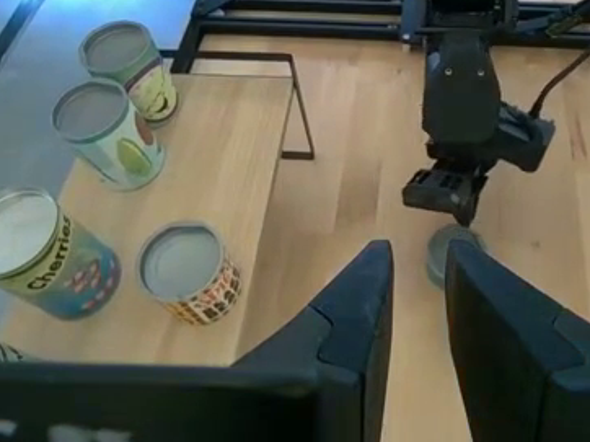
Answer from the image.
find the forward offset of the green-labelled can seen at (121, 57) from the fingertips along the gripper's pointing direction
Roughly is fine. Use a full sentence.
=> Projected onto the approach axis, the distance from the fingertips to the green-labelled can seen at (121, 57) comes to 377mm.
From the wrist camera view, is the green-labelled can seen at (121, 57) on the gripper's left side?
=> yes
